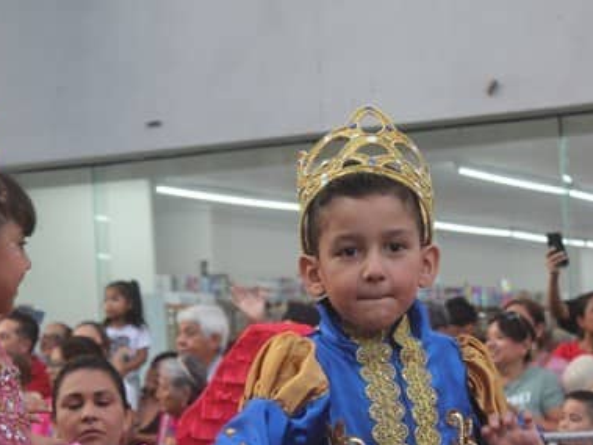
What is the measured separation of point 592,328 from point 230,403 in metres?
4.30

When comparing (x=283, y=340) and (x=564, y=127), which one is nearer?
(x=283, y=340)

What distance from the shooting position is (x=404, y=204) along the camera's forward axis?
3288 millimetres

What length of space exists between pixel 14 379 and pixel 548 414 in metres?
4.02

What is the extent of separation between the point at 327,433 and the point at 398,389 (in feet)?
0.67

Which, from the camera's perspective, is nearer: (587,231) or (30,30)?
(587,231)

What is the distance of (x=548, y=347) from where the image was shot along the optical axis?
31.9 feet

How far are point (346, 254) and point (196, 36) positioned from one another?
9525mm

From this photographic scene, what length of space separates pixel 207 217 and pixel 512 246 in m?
2.77

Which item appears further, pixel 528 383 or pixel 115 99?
pixel 115 99

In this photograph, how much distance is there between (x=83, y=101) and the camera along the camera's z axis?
13.1 metres

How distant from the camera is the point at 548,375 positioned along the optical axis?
7.60 m

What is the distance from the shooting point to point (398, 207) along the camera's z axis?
327cm

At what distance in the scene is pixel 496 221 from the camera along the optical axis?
11.9 meters

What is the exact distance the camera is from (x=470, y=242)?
11916mm

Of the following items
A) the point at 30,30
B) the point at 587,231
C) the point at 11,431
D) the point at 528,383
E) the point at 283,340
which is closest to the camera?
the point at 283,340

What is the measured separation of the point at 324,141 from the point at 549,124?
819 cm

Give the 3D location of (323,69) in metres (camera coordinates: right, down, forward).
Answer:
(0.21, -1.21, 11.99)

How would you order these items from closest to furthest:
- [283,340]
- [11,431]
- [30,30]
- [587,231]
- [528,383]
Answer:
[283,340]
[11,431]
[528,383]
[587,231]
[30,30]

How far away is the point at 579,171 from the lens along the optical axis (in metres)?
11.4

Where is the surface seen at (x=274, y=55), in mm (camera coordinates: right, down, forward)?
(-176, -1343, 12210)

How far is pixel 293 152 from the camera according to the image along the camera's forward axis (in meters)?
12.4

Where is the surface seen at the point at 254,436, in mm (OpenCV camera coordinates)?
(-81, 411, 2908)
